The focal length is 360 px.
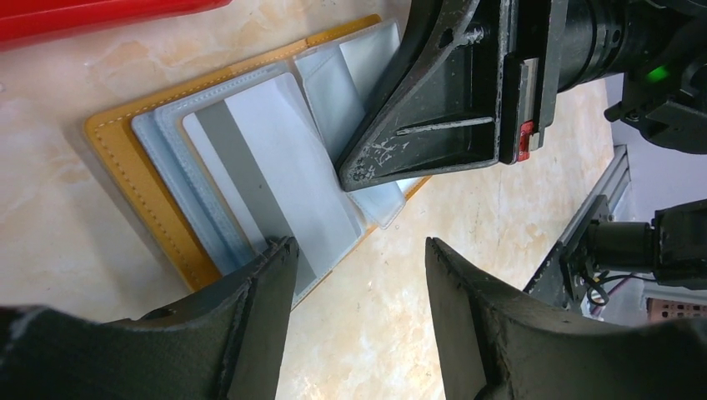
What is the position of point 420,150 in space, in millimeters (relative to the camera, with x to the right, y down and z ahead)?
(29, -24, 172)

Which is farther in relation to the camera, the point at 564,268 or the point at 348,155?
the point at 564,268

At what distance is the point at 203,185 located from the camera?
133 millimetres

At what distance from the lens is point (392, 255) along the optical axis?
0.215 meters

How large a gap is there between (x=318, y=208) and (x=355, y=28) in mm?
103

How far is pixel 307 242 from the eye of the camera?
162 millimetres

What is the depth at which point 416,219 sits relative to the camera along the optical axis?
0.761 ft

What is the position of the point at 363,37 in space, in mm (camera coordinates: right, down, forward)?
(2, -86, 190)

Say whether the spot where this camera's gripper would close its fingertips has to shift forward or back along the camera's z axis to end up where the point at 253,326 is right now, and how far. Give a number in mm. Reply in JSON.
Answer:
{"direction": "back", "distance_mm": 61}

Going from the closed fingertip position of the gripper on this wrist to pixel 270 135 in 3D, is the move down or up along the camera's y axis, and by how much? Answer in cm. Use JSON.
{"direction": "up", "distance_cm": 4.6}

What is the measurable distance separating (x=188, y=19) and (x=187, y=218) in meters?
0.077

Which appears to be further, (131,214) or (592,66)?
(592,66)

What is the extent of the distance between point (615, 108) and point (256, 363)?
0.257 meters

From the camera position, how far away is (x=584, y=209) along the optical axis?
488 mm

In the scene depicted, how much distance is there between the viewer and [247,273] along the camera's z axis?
10.1cm

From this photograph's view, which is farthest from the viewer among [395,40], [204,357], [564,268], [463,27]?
[564,268]

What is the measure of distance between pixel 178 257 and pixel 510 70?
0.158 metres

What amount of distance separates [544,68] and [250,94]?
0.129 meters

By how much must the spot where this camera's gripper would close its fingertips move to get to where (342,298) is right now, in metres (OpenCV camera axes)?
(-0.009, 0.032, 0.038)

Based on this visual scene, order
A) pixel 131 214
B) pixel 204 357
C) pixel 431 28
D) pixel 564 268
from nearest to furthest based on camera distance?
pixel 204 357 → pixel 131 214 → pixel 431 28 → pixel 564 268

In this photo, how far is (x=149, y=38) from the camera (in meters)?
0.128

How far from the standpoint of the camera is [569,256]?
410mm

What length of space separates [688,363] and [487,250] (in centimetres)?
27.3

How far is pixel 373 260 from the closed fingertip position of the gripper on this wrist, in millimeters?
57

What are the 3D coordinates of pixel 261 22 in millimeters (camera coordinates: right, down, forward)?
(-44, -79, 159)

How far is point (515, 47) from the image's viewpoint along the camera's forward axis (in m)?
0.162
